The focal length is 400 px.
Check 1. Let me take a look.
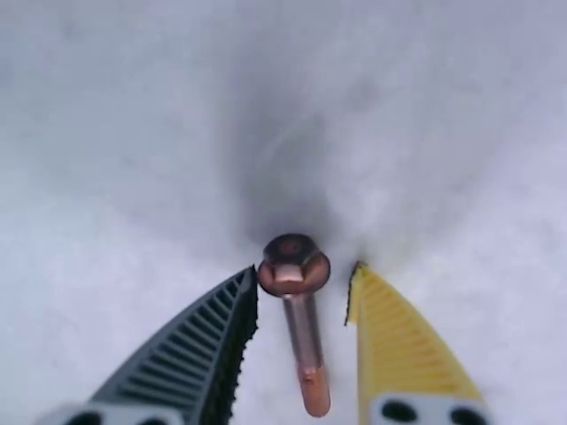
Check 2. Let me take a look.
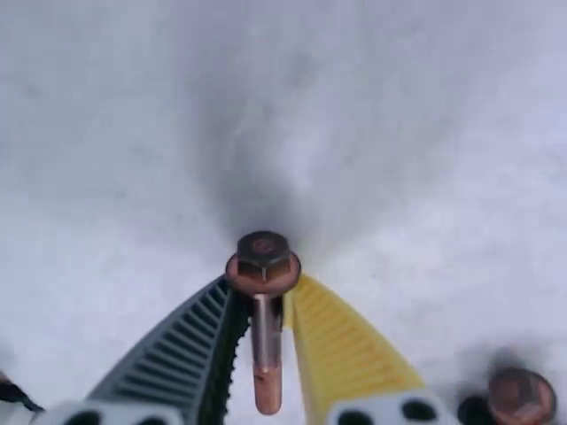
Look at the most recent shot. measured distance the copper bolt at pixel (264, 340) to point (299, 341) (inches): 0.8
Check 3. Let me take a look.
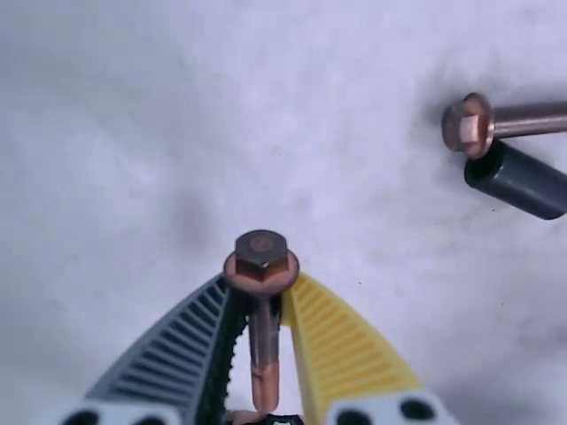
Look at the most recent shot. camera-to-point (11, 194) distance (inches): 6.4
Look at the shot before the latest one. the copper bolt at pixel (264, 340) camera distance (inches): 4.7
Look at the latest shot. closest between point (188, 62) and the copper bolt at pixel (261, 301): copper bolt at pixel (261, 301)
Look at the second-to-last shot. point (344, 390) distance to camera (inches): 3.3
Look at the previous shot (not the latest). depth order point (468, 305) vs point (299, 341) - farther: point (468, 305)
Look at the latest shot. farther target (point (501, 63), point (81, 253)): point (81, 253)
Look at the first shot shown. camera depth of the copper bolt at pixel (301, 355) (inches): 4.8
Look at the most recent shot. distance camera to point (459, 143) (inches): 5.3
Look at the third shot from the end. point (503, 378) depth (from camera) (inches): 5.3
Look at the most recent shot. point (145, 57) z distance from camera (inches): 5.2
